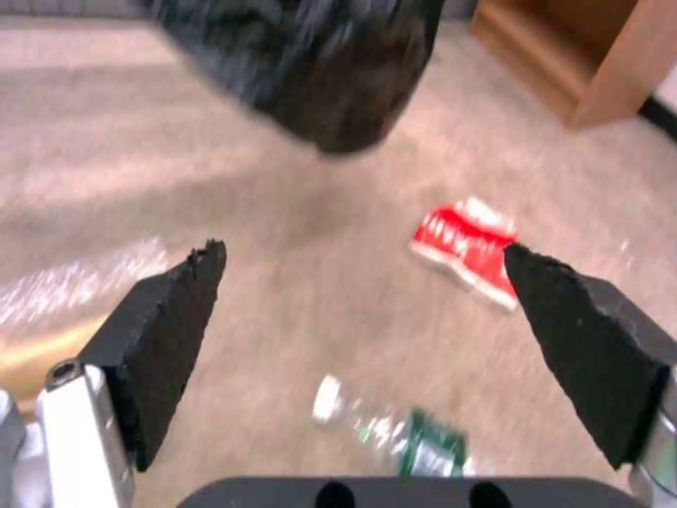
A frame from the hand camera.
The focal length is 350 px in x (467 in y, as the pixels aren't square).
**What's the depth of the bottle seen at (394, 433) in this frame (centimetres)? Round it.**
34cm

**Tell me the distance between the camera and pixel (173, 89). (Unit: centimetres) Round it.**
63cm

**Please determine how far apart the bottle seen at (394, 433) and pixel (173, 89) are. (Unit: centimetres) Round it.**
58cm

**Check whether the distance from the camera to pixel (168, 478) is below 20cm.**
Nope

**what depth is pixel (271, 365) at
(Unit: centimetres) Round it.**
40cm

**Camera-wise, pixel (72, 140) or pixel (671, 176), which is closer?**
Pixel (72, 140)

